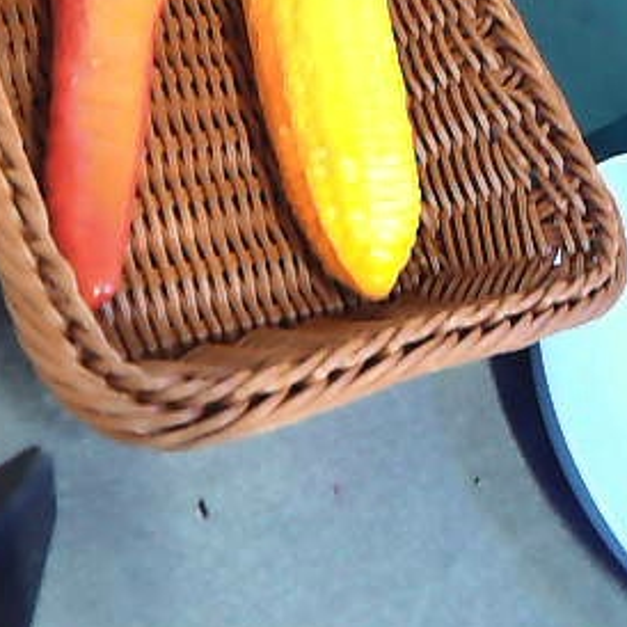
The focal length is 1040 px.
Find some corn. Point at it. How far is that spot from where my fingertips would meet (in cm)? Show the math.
Where the fingertips would meet: at (359, 470), depth ≈ 12.3 cm
Corn: at (330, 88), depth ≈ 31.4 cm
Ahead = object depth − fingertip depth = 31.4 − 12.3 = 19.1 cm
Right of the fingertips ≈ -0.7 cm
Down from the fingertips ≈ -7.0 cm
Total distance = √(ahead² + right² + down²) = √(19.1² + (-0.7)² + (-7.0)²) = 20.4 cm
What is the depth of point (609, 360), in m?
0.39
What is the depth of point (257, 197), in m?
0.33
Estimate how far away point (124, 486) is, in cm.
28.4
